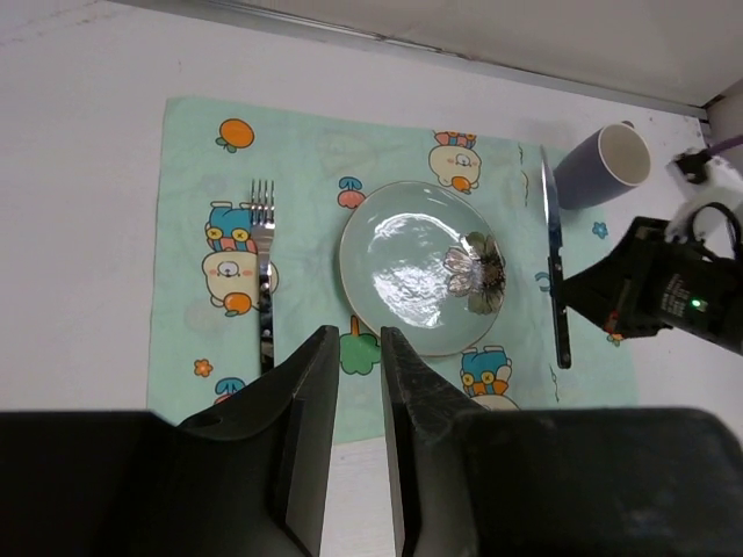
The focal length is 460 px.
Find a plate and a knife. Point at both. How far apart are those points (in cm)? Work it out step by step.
Plate: at (418, 267), depth ≈ 51.3 cm
Knife: at (555, 267), depth ≈ 46.2 cm
Gap across the image ≈ 13.5 cm
Depth gap = 51.3 - 46.2 = 5.1 cm
Total distance = sqrt(gap across the image^2 + depth gap^2) = sqrt(13.5^2 + 5.1^2) = 14.4 cm
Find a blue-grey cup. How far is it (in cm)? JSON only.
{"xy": [604, 163], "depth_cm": 51.1}
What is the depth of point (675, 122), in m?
0.736
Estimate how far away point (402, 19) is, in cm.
57.2
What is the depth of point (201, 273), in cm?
44.0
